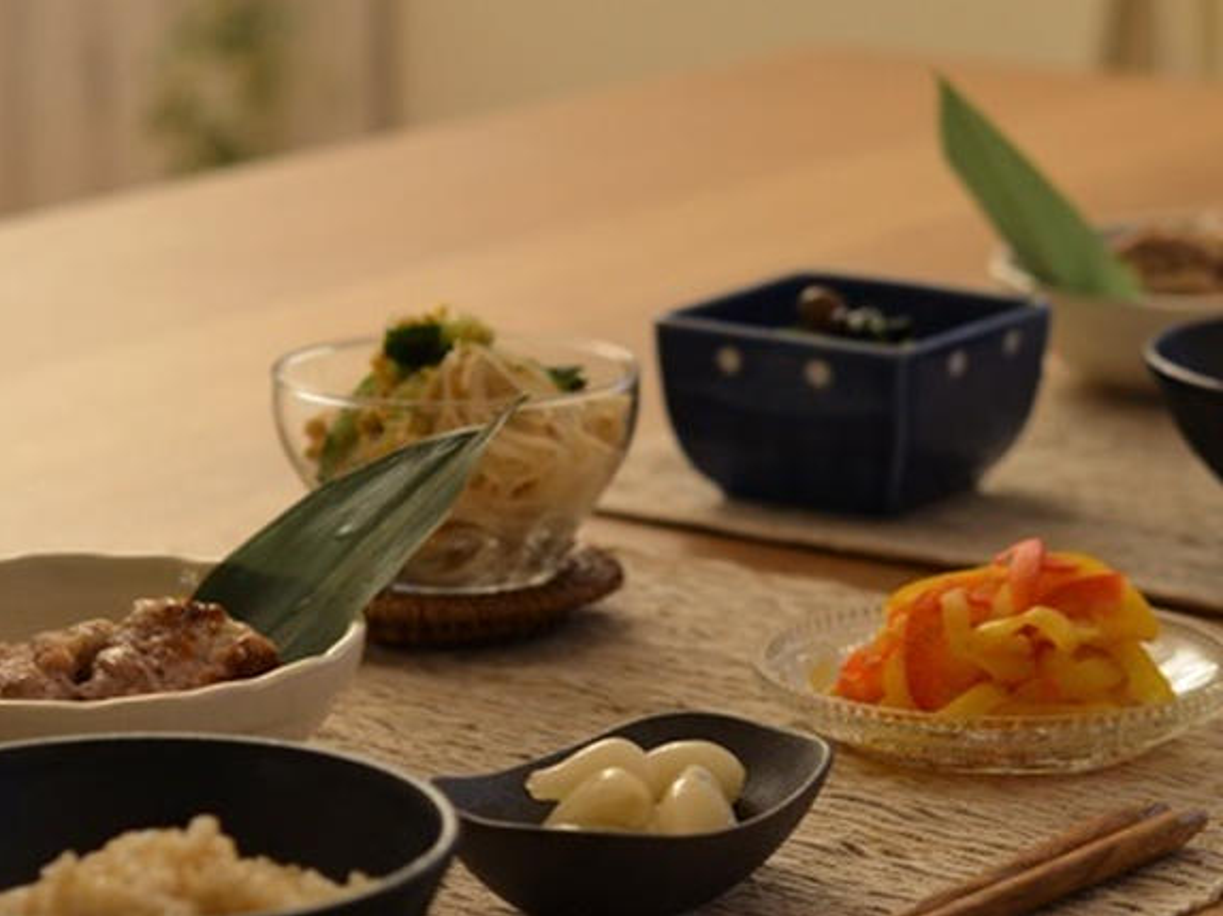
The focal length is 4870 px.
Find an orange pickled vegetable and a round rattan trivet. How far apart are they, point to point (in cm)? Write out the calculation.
Orange pickled vegetable: at (1012, 641), depth ≈ 131.5 cm
Round rattan trivet: at (494, 607), depth ≈ 141.7 cm
Gap in the image plane ≈ 14.1 cm
Depth gap = 141.7 - 131.5 = 10.2 cm
Distance = √(gap in the image plane² + depth gap²) = √(14.1² + 10.2²) = 17.4 cm
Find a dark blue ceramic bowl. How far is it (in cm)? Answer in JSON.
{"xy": [848, 391], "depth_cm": 156.2}
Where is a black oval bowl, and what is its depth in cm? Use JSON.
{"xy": [624, 855], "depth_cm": 117.9}
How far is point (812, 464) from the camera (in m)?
1.573
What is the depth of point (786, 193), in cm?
207.4
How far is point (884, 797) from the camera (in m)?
1.292
